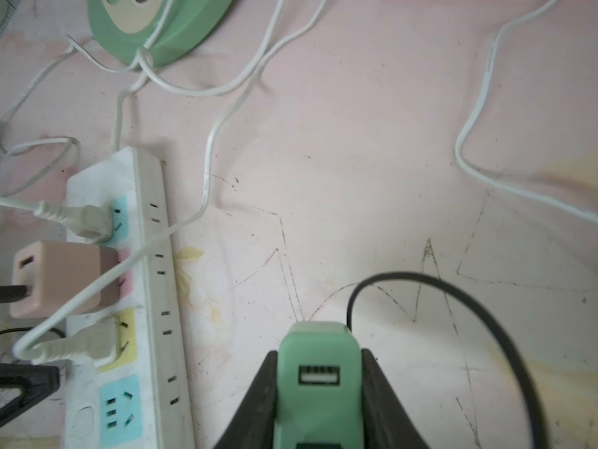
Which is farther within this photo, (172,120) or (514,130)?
(172,120)

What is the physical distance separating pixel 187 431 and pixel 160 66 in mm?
318

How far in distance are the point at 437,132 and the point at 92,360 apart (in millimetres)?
275

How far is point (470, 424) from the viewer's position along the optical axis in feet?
0.432

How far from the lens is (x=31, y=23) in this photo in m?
0.396

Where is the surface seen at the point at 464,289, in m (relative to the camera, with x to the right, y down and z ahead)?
(0.101, 0.036, 0.146)

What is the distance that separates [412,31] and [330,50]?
0.067 meters

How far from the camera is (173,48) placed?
265 mm

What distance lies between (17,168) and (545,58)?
1.734ft

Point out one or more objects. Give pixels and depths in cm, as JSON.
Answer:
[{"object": "white power strip", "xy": [155, 272], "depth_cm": 19.7}, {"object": "pink adapter", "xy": [57, 278], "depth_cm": 16.3}, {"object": "green USB adapter", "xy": [318, 388], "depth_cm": 7.6}]

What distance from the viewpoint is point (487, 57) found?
0.170 metres

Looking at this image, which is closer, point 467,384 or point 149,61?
point 467,384

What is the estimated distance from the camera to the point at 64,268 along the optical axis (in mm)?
167

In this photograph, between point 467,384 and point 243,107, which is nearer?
point 467,384

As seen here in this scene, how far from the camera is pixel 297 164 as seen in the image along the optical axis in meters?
0.202

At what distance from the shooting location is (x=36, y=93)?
1.144 feet

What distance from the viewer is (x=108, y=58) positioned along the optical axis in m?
0.316

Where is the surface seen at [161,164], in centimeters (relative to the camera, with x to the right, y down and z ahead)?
(-13.0, -5.4, 24.9)
